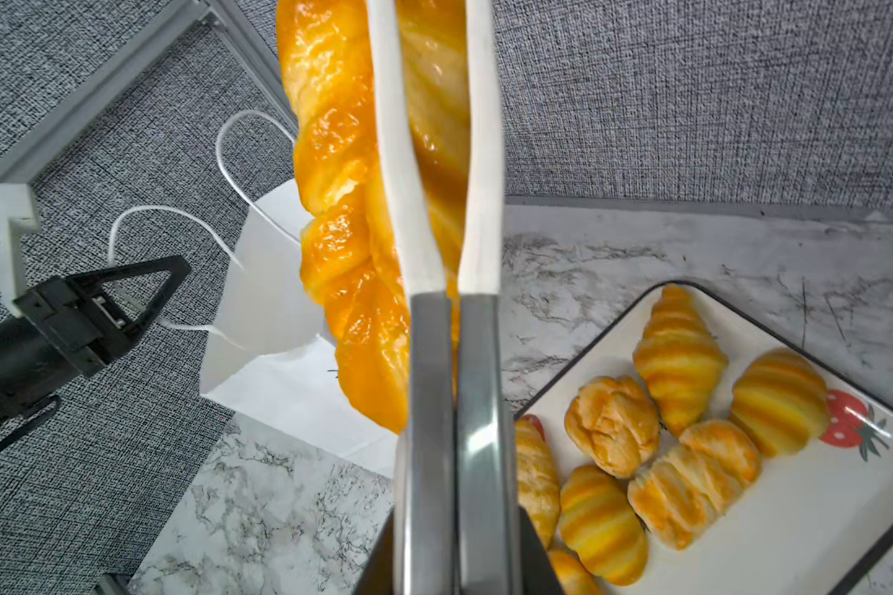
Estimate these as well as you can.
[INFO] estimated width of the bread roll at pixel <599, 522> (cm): 6.4
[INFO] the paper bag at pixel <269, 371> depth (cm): 29.0
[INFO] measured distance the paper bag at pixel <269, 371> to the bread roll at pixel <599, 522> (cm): 29.3
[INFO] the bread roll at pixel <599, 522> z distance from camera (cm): 35.6
